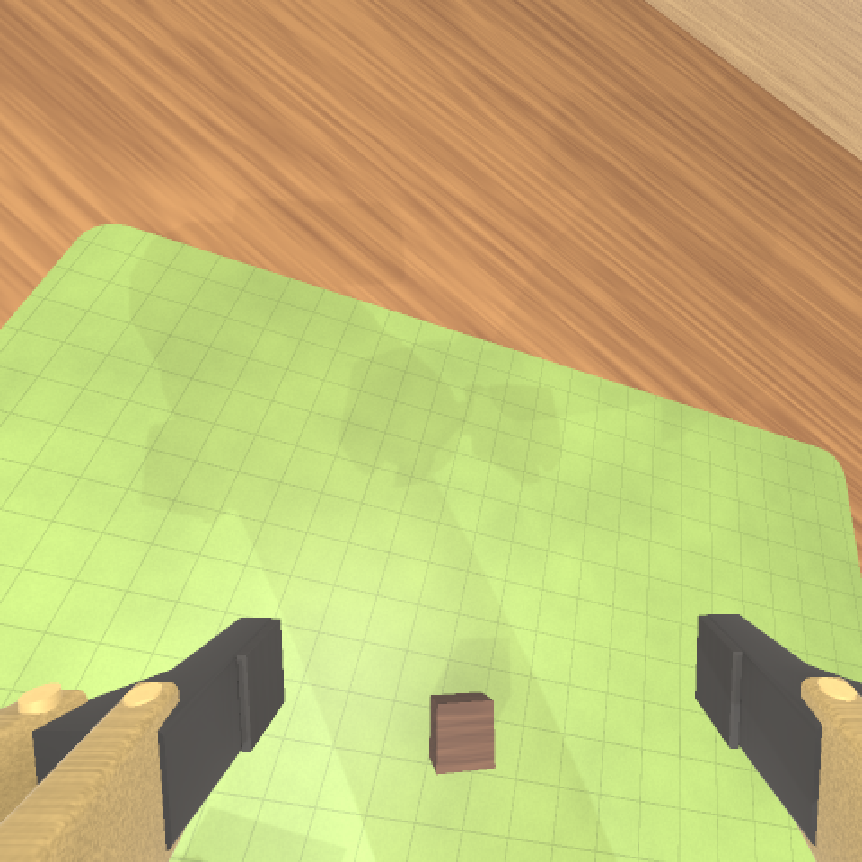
Need to align with the cube: what's my horizontal and vertical correction (mm)? A rough figure will do.
=> 8 mm left, then 49 mm down
Aligning with the spot at (27, 388). Lateral correction? Vertical correction (mm)? A rough figure will do.
=> 168 mm left, then 58 mm up
Tell me whether the spot at (248, 440) is above or below the gripper axis in the wrist view, and how far. Answer in mm. A rough figure will do.
=> 38 mm up
Does the spot at (248, 440) lie on the left-hand or right-hand side of the gripper?
=> Left
Give the lateral move that would center the gripper on the spot at (160, 11). Answer in mm. A rough figure will do.
=> 186 mm left
From the fingertips, how far forward (along the gripper axis) is the cube (mm)? A rough figure will do.
=> 39 mm
Quick check: fingertips to the spot at (27, 388), along the approach axis, how far (mm)? A rough figure will do.
=> 72 mm
